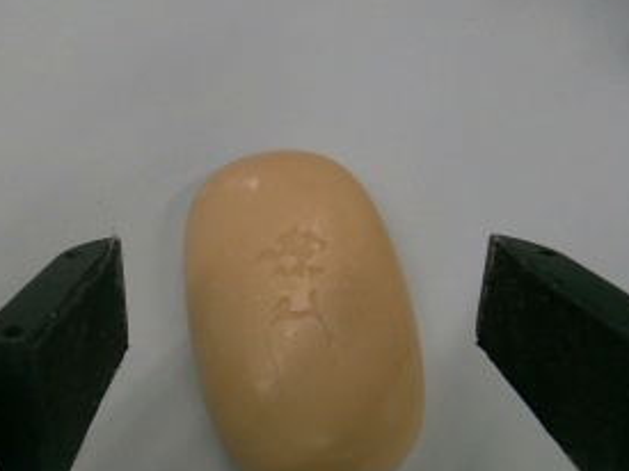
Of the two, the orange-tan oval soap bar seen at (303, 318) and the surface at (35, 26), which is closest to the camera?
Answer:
The orange-tan oval soap bar seen at (303, 318)
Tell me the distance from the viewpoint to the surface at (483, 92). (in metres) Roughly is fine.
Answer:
0.19 m
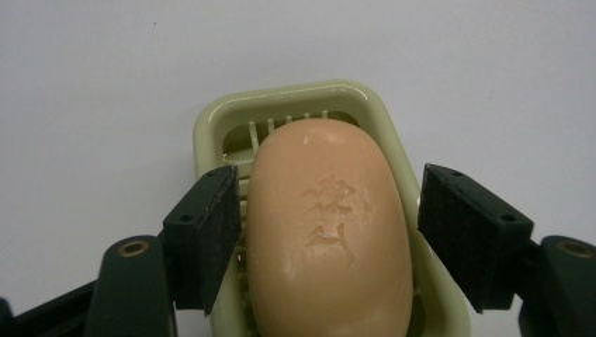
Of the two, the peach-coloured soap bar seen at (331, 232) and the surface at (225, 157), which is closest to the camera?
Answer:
The peach-coloured soap bar seen at (331, 232)
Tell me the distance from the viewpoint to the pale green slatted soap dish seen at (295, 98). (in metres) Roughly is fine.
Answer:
0.14 m
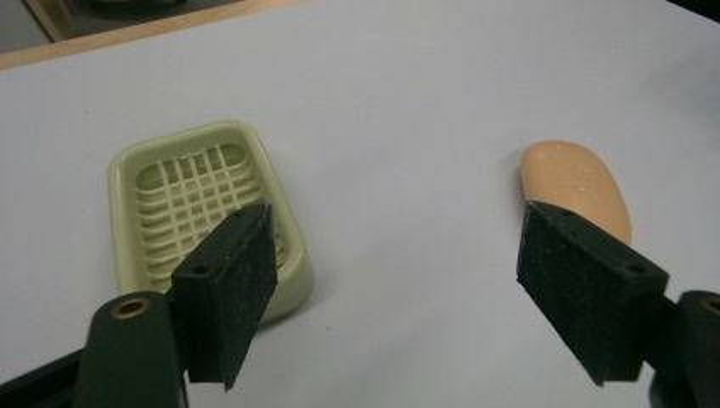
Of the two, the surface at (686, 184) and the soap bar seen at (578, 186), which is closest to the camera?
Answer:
The soap bar seen at (578, 186)
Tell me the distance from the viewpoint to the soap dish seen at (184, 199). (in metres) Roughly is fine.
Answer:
0.21 m
